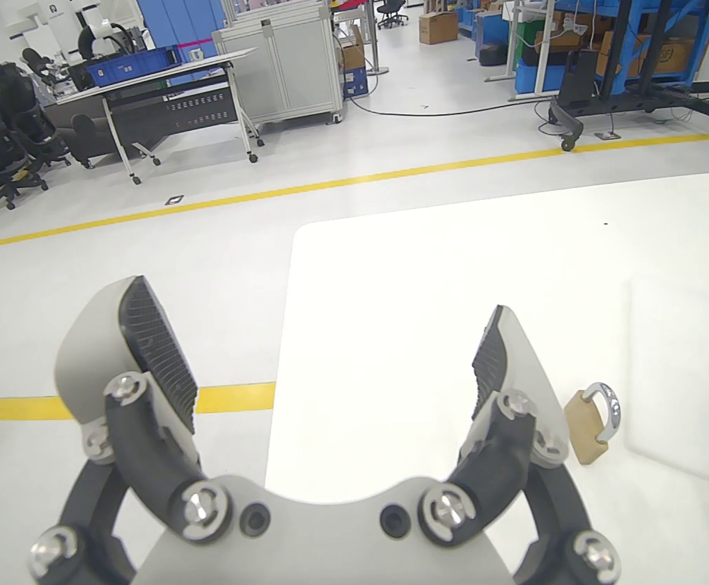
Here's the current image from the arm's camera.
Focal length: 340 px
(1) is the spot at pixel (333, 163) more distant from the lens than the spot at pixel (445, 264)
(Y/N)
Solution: Y
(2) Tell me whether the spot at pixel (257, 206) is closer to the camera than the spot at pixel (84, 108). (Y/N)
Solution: Y
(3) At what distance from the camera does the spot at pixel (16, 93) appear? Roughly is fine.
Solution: 2.5 m
